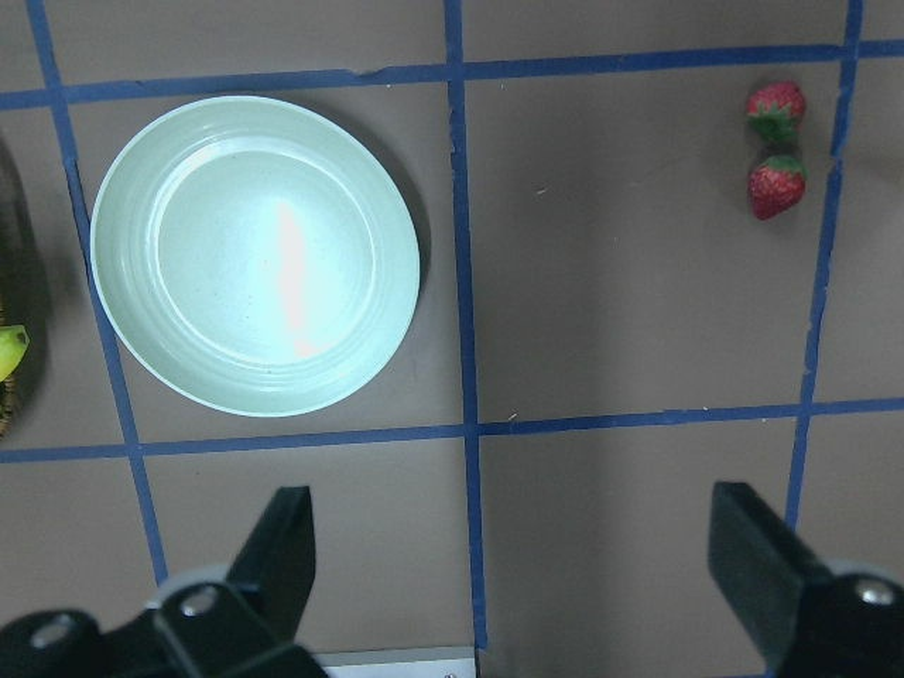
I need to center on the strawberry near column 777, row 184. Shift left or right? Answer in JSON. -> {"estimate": "right"}
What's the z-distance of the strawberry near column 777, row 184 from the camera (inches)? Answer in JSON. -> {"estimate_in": 15.5}
